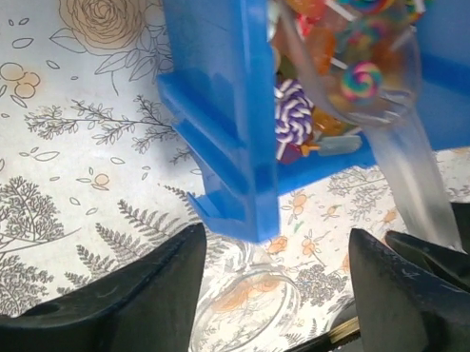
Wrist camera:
Is the blue rectangular plastic bin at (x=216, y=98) still farther away than 2.4 cm along the line the tool tip is pointing? (Y/N)
Y
Please report the left/right offset of the blue rectangular plastic bin from the gripper.
The sideways correction needed to align the end effector with the blue rectangular plastic bin is 2.4 cm left.
